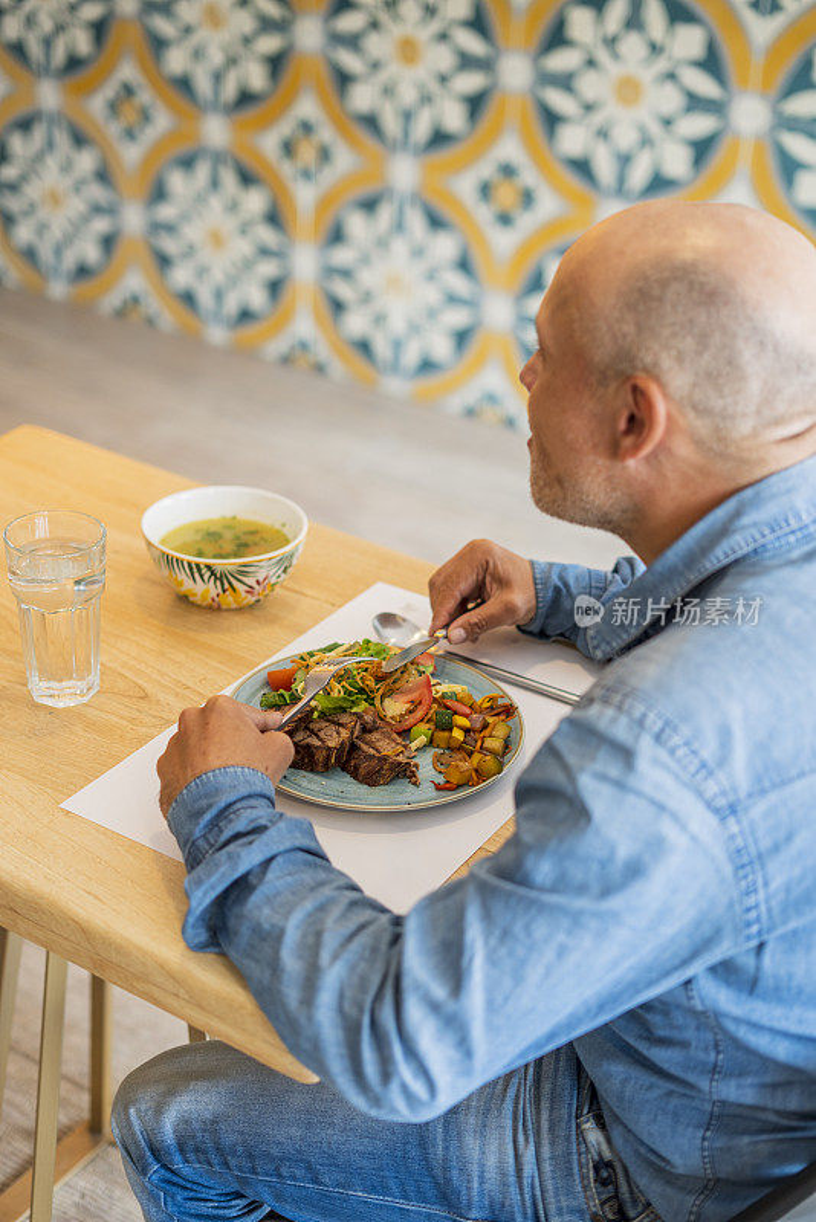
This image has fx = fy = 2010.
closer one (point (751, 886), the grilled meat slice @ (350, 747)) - point (751, 886)
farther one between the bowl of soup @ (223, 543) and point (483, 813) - the bowl of soup @ (223, 543)
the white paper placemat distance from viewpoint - 5ft
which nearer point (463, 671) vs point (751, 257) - point (751, 257)
